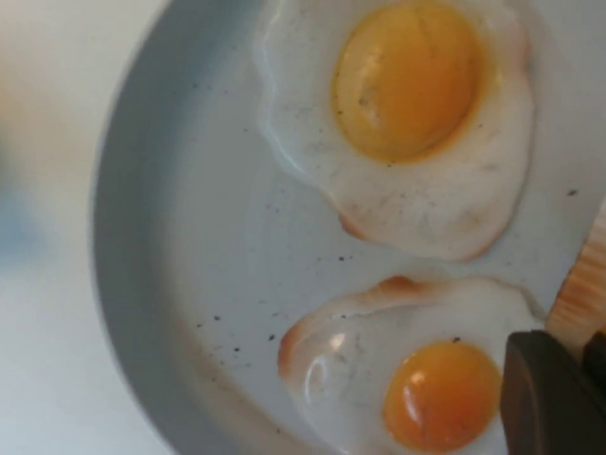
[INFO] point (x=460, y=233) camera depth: 166mm
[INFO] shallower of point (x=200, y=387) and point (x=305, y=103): point (x=305, y=103)
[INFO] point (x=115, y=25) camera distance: 150mm
